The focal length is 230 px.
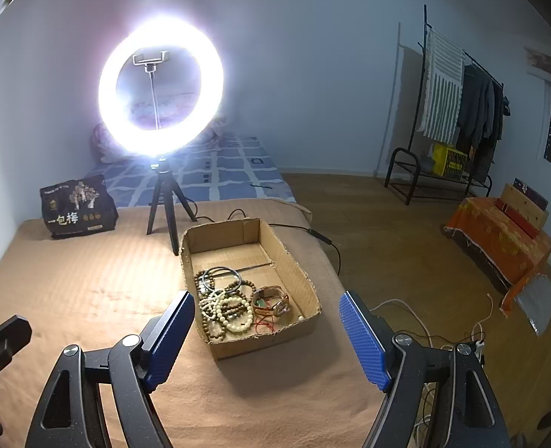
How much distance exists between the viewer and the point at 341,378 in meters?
0.262

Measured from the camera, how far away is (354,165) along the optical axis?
191.7cm

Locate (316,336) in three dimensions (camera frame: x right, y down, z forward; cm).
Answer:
(6.5, 17.4, 32.3)

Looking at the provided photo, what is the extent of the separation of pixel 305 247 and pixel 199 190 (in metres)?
0.435

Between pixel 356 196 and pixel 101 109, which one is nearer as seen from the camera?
pixel 101 109

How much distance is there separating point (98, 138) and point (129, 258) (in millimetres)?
936

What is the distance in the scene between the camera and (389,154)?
1902mm

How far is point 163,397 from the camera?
21.1 cm

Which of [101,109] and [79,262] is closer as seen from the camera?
[101,109]

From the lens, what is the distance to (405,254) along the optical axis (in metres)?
1.049

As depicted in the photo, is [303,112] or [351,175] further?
[351,175]

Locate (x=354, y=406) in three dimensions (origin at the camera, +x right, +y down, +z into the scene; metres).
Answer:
(0.109, 0.243, 0.224)

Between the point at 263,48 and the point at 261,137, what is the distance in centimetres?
69.7

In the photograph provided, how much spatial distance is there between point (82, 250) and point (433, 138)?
7.028ft

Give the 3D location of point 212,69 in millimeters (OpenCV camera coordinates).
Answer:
(-104, -263, 316)

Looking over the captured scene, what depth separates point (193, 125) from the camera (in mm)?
373

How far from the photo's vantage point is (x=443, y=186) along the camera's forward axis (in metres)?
2.037

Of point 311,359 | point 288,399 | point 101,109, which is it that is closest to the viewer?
point 288,399

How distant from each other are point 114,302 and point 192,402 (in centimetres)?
23.4

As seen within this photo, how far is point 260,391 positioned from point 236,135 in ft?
5.191

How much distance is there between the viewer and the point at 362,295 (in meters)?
0.816

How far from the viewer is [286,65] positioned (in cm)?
137.4

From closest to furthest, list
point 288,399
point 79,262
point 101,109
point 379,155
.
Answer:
point 288,399
point 101,109
point 79,262
point 379,155
